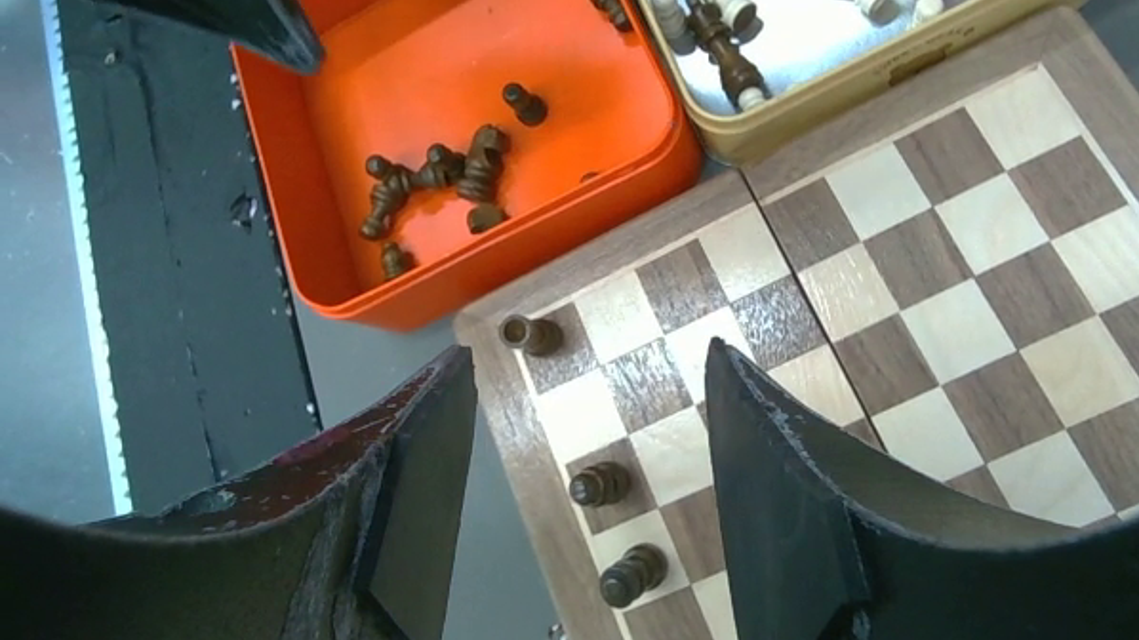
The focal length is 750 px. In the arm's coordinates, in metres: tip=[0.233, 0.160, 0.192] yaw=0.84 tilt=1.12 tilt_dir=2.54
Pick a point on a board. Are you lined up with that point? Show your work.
Board: pixel (953, 279)
Going straight down, the gripper lands at: (703, 407)
Offset right in the picture ~ 0.099 m
Offset up in the picture ~ 0.046 m
Picture right, in the arm's axes = (cos(yaw), sin(yaw)) = (cos(0.84), sin(0.84)) = (0.667, 0.745)
Picture up, in the arm's axes = (-sin(yaw), cos(yaw)) = (-0.745, 0.667)
Move = offset right * picture right + offset up * picture up = 0.099 * (0.667, 0.745) + 0.046 * (-0.745, 0.667) = (0.032, 0.104) m
Goal = tip + move = (0.233, 0.160) + (0.032, 0.104) = (0.265, 0.264) m
Length of the move = sqrt(0.032**2 + 0.104**2) = 0.109 m
Lined up (within 0.02 m)? 0.109 >= 0.02, so no
